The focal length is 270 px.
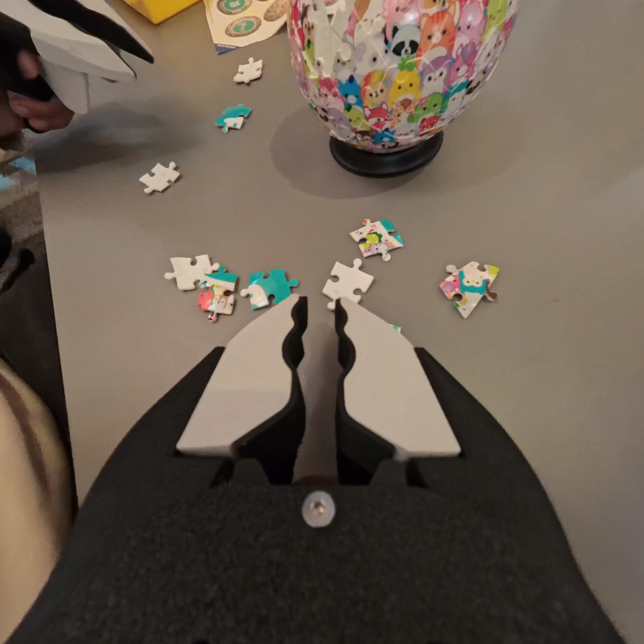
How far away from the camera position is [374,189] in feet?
0.683

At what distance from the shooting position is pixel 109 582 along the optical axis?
4.1 centimetres

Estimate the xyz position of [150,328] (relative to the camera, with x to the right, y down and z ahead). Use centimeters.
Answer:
(-11.9, 0.4, 18.8)

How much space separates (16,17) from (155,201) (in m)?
0.122

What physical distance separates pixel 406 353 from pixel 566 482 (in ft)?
0.368

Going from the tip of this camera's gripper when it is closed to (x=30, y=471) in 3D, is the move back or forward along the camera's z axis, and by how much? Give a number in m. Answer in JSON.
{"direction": "forward", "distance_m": 0.057}

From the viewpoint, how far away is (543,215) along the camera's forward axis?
18.0 cm

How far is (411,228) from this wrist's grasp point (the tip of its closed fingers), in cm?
9.7

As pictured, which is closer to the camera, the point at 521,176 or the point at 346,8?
the point at 346,8

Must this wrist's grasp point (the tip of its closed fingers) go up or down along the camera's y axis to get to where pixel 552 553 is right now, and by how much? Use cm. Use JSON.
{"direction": "down", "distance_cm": 5.1}

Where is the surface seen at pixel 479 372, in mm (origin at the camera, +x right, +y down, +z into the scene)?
(87, 28, 149)

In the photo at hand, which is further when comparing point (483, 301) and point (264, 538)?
point (483, 301)

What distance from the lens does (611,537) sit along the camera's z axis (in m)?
0.117

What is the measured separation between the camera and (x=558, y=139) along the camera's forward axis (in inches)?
7.95

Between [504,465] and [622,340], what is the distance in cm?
15.0

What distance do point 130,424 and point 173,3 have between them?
522 mm

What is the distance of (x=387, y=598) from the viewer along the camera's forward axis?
4.0 centimetres

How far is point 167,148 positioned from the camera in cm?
26.1

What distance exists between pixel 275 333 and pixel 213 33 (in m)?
0.443

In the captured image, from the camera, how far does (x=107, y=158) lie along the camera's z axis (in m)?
0.268

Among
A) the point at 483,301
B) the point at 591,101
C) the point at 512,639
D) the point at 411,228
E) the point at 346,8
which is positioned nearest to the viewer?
the point at 512,639

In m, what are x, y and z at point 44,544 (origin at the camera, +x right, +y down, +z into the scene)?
(-0.189, 0.152, 0.184)

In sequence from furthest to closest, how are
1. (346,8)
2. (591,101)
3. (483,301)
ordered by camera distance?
(591,101), (483,301), (346,8)

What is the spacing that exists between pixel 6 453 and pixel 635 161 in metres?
0.489

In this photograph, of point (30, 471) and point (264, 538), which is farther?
point (30, 471)

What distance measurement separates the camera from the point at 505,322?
6.20 inches

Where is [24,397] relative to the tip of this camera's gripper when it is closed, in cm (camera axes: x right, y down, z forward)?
(-25.9, 7.6, 9.3)
